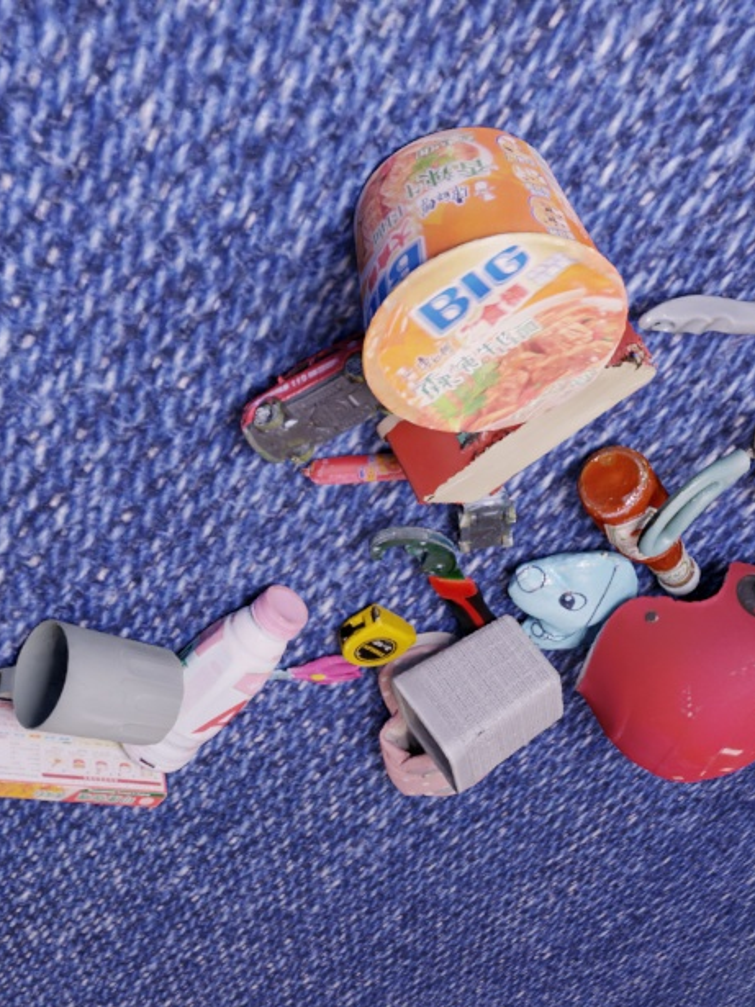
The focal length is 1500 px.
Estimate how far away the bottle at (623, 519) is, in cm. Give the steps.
Opposite edges: (595, 451), (688, 594)
Physical size ≈ 13.2 cm
Apparent size = √((688 - 595)² + (594 - 451)²) = 171 px
Depth = focal length · physical size / apparent size = 1500 · 13.2 / 171 = 115.8 cm
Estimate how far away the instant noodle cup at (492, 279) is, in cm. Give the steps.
Opposite edges: (490, 129), (490, 431)
Physical size ≈ 17.2 cm
Apparent size = 431 - 129 = 302 px
Depth = focal length · physical size / apparent size = 1500 · 17.2 / 302 = 85.4 cm
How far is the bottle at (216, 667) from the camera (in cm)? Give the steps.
Opposite edges: (293, 590), (137, 760)
Physical size ≈ 18.3 cm
Apparent size = √((293 - 137)² + (760 - 590)²) = 231 px
Depth = focal length · physical size / apparent size = 1500 · 18.3 / 231 = 118.8 cm
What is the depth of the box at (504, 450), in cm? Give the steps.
Opposite edges: (399, 466), (654, 374)
Physical size ≈ 17.5 cm
Apparent size = √((654 - 399)² + (466 - 374)²) = 271 px
Depth = focal length · physical size / apparent size = 1500 · 17.5 / 271 = 96.9 cm
